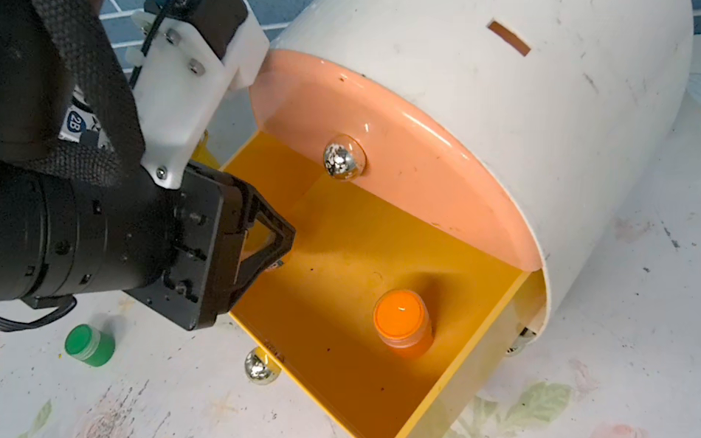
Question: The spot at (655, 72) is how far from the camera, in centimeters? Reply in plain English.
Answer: The spot at (655, 72) lies at roughly 28 cm from the camera.

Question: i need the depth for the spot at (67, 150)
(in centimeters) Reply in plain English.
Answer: The range from the camera to the spot at (67, 150) is 17 cm.

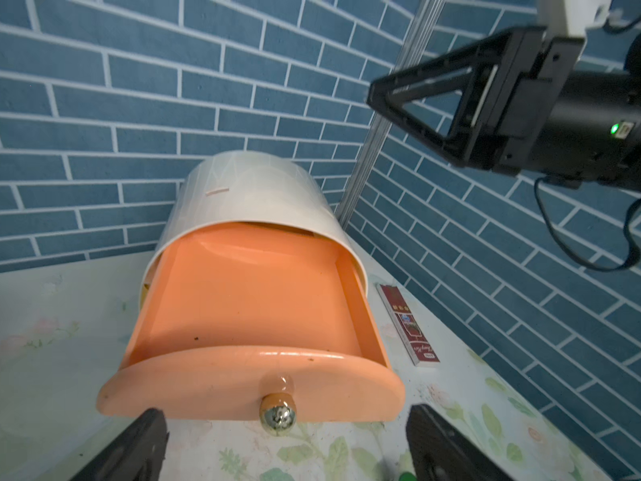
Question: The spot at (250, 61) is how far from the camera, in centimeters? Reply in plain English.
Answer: The spot at (250, 61) lies at roughly 45 cm from the camera.

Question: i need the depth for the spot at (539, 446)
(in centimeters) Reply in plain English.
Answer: The range from the camera to the spot at (539, 446) is 47 cm.

